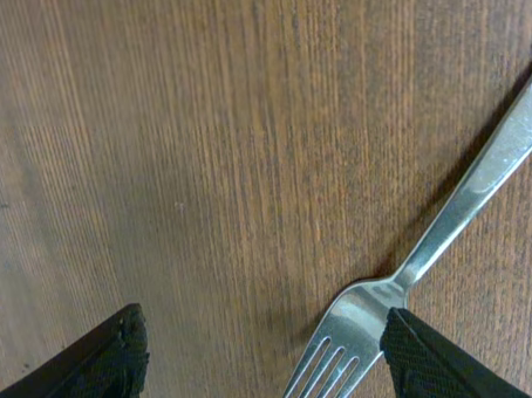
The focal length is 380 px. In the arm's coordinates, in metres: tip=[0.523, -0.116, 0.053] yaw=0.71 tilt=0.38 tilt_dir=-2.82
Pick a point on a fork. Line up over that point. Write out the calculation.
Fork: at (502, 150)
Going straight down, the gripper lands at: (317, 235)
Offset right in the image ~ 0.057 m
Offset up in the image ~ 0.038 m
Image right, in the arm's axes = (cos(yaw), sin(yaw)) = (cos(0.71), sin(0.71)) = (0.758, 0.652)
Image up, in the arm's axes = (-sin(yaw), cos(yaw)) = (-0.652, 0.758)
Move = offset right * image right + offset up * image up = 0.057 * (0.758, 0.652) + 0.038 * (-0.652, 0.758) = (0.018, 0.066) m
Goal = tip + move = (0.523, -0.116) + (0.018, 0.066) = (0.541, -0.050) m
Distance to move = sqrt(0.018**2 + 0.066**2) = 0.068 m
Lined up already (within 0.02 m)? 0.068 >= 0.02, so no
